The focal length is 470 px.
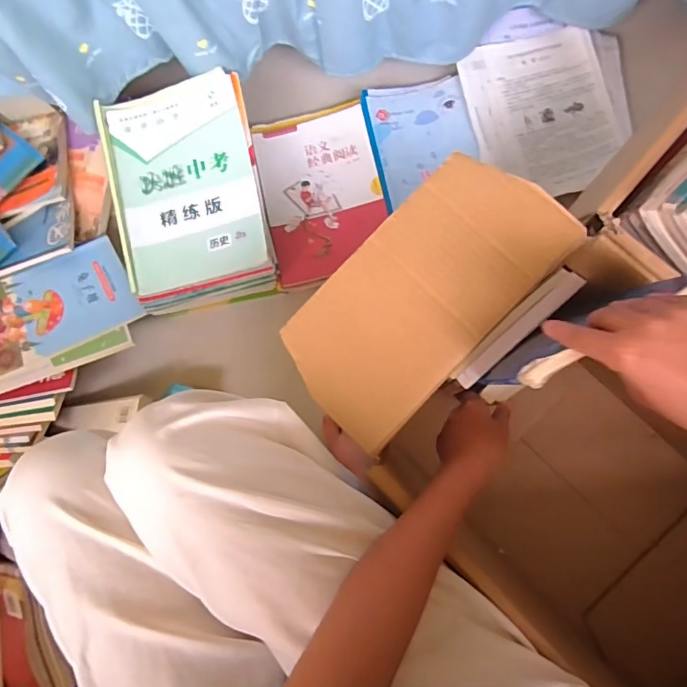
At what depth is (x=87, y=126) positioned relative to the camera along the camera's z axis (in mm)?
724

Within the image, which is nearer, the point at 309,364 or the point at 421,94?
the point at 309,364

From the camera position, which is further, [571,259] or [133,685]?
[571,259]

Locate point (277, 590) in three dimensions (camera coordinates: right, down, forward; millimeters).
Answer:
(-48, 181, 347)

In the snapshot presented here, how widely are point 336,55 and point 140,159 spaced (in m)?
0.330

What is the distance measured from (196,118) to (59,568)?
1.977 feet

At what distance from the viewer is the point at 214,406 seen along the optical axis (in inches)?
15.32

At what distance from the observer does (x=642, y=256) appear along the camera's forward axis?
1.436 ft

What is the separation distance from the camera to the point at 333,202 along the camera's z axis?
752 millimetres

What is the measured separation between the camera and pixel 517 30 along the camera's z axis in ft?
2.489

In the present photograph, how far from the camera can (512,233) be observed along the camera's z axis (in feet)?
1.417

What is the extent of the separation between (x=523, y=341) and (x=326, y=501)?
26.5 centimetres

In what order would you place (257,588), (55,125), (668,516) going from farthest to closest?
(55,125), (668,516), (257,588)

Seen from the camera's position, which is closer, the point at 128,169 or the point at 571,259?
the point at 571,259

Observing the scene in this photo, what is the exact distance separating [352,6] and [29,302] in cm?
63.3

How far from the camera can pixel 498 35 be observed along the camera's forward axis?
0.760m

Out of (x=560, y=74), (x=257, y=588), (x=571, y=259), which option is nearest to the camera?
(x=257, y=588)

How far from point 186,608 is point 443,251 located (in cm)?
37.4

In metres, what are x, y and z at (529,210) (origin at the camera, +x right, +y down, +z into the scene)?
(0.170, -0.121, 0.432)

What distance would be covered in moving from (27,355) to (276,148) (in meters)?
0.492

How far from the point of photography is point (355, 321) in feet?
1.431

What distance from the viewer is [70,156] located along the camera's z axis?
831mm

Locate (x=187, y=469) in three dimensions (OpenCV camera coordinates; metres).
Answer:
(-0.116, 0.093, 0.351)
